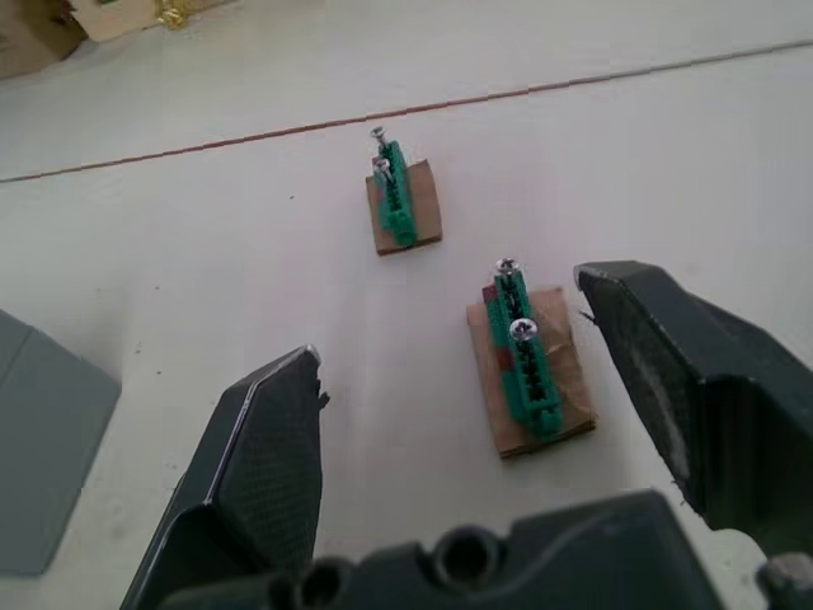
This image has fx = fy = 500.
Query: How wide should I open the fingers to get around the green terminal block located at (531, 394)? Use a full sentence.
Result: The breadth of the green terminal block located at (531, 394) is about 0.5 inches.
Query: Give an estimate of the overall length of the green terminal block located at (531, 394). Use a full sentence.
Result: In the real world, the longest dimension of the green terminal block located at (531, 394) is about 1.8 inches.
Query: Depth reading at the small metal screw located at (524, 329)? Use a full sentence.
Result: From the viewpoint of this photo, the small metal screw located at (524, 329) is 5.2 inches away.
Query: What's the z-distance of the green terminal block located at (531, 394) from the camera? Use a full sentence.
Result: The green terminal block located at (531, 394) is at a depth of 4.9 inches.
